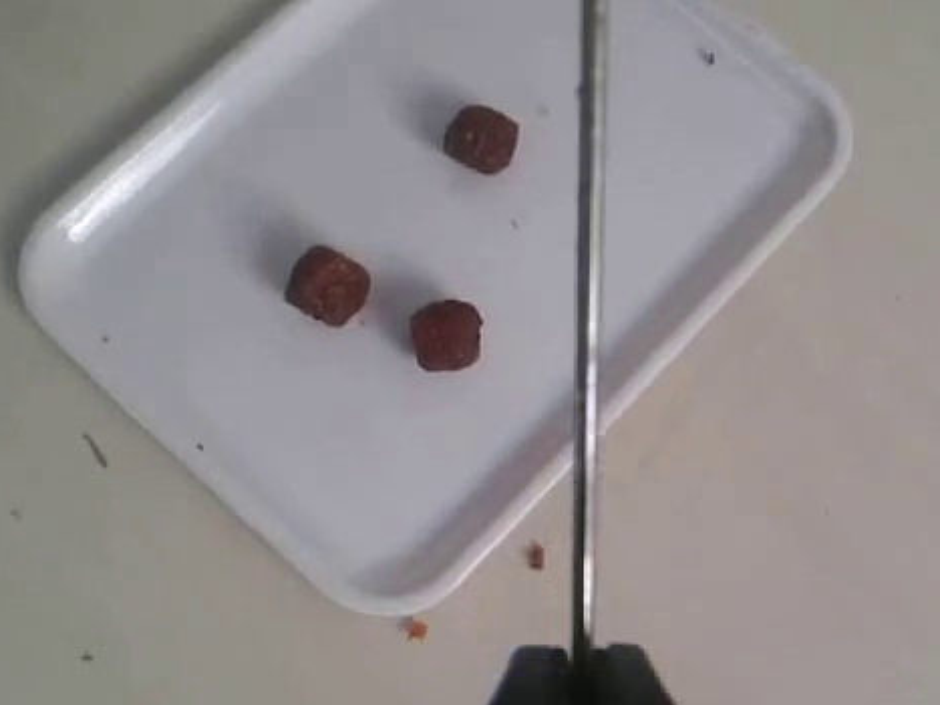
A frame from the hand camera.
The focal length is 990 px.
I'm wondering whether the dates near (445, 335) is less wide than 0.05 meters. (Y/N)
Y

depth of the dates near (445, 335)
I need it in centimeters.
Around 33.5 centimeters

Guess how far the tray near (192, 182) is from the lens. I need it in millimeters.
Around 363 millimeters

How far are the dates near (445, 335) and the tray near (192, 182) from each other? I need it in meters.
Around 0.115 meters

